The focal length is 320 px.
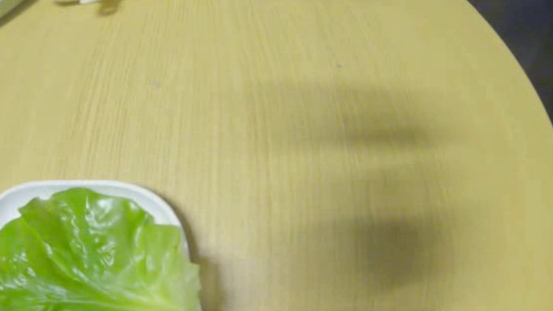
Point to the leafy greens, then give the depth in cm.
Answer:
[79,272], 12.4 cm

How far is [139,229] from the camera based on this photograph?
142mm

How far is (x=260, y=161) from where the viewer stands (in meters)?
0.194

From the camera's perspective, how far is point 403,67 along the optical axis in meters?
0.257

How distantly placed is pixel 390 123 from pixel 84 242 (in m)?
0.212

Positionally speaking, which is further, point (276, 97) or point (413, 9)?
point (413, 9)

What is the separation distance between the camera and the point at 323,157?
0.202m

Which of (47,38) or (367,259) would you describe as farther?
(47,38)

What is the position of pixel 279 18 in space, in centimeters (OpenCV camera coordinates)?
(1.1, -13.9, 26.6)

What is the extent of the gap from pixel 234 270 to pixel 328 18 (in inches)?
10.00

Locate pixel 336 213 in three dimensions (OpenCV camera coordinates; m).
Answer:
(0.036, 0.037, 0.186)

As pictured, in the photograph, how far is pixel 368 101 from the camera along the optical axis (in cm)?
23.1

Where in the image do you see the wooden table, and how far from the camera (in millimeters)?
(336, 158), 203 millimeters

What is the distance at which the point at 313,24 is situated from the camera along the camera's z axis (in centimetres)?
26.7

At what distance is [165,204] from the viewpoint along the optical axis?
158 millimetres

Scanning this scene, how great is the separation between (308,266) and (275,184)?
57mm

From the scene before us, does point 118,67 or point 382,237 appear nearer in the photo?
point 382,237

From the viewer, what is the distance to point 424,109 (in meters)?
0.238

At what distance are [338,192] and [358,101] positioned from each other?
82 mm
